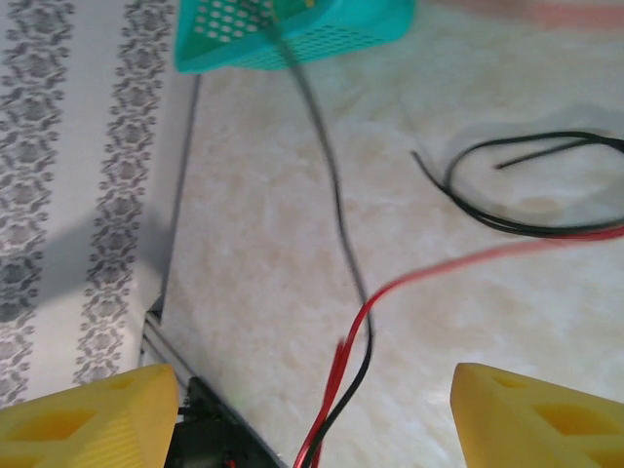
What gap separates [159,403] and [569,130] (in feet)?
0.807

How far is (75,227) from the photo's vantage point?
0.596 metres

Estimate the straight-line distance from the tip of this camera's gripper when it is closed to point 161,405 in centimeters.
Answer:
3.5

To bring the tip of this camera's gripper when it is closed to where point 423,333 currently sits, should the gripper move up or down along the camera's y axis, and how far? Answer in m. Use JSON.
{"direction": "down", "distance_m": 0.034}

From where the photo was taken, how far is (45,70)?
1.746 feet

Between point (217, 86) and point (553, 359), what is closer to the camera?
point (553, 359)

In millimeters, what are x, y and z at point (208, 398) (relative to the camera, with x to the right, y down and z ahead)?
(-133, 205, 488)

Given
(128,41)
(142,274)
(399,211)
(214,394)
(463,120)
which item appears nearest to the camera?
(463,120)

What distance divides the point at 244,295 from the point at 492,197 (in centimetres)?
30.5

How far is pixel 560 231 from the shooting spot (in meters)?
0.216

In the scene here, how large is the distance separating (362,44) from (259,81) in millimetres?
186

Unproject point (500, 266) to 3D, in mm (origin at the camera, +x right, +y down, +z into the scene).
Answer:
(119, 18, 241)

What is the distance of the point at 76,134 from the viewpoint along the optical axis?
0.572 metres

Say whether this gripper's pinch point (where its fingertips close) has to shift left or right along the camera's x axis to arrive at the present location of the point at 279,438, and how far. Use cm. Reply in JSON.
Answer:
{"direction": "left", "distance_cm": 3.4}

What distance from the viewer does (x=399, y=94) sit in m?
0.310

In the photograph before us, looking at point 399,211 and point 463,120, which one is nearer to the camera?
point 463,120

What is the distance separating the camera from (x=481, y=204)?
25.3 centimetres

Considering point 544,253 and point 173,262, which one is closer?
point 544,253

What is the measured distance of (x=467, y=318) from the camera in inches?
10.03

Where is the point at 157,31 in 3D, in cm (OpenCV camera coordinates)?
(-25.0, -33.4, 61.4)

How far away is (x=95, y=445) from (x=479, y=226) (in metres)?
0.245

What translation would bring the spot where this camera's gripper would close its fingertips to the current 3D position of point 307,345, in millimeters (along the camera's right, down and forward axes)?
(-5, 68, 276)

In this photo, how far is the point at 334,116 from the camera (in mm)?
364

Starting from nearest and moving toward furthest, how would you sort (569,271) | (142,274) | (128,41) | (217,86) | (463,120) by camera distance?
1. (569,271)
2. (463,120)
3. (217,86)
4. (128,41)
5. (142,274)

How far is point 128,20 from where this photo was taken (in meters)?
0.583

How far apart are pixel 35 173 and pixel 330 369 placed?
1.673 ft

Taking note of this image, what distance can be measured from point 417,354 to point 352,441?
10.3cm
